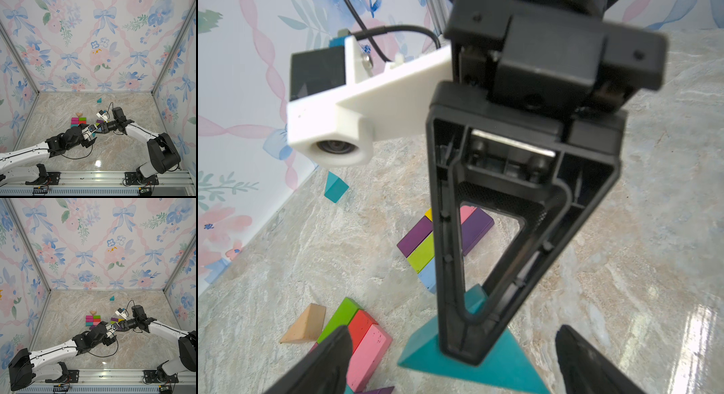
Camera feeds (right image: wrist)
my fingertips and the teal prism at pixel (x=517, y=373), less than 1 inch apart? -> No.
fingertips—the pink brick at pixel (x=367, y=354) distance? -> 23.1 centimeters.
